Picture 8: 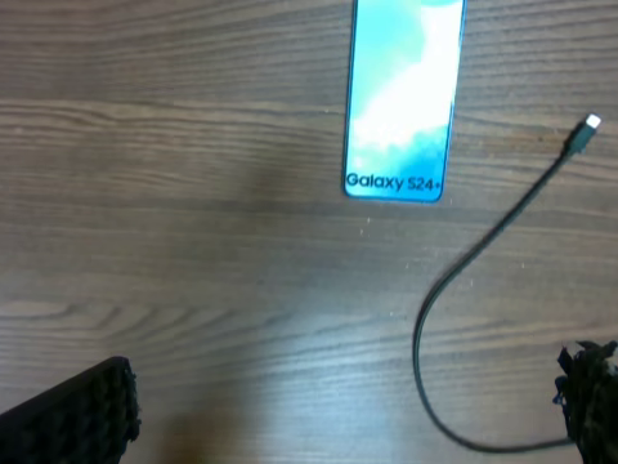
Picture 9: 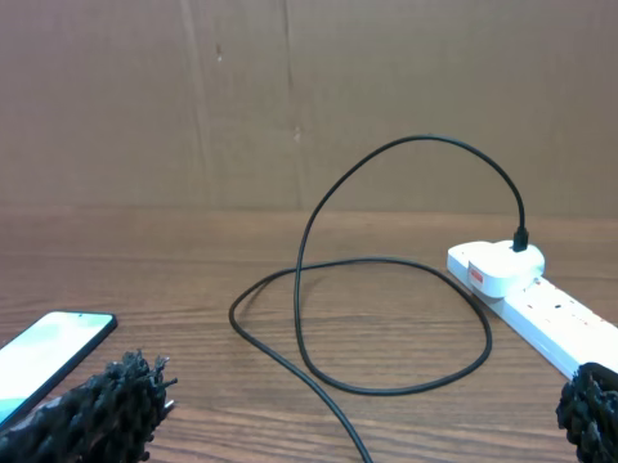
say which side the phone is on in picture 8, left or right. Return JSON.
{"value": "right"}
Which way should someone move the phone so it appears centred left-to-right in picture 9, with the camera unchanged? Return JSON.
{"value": "right"}
